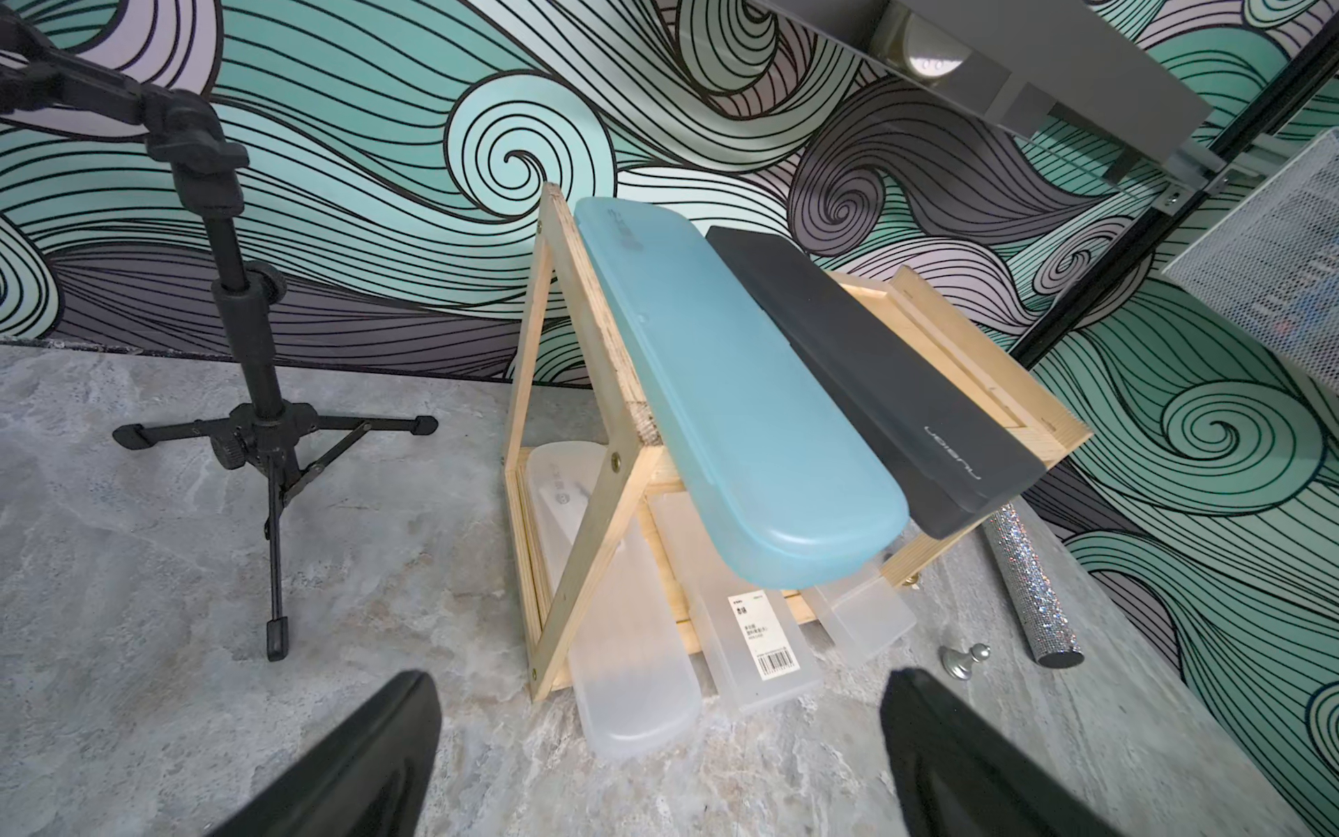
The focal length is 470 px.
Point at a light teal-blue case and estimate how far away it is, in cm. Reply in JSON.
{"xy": [797, 498], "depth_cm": 15.0}
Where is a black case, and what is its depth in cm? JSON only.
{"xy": [955, 460], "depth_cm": 20.5}
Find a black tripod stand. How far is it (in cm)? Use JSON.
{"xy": [262, 428], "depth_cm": 27.2}
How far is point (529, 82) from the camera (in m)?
0.343
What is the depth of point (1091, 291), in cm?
66.1
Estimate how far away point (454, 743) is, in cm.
27.0
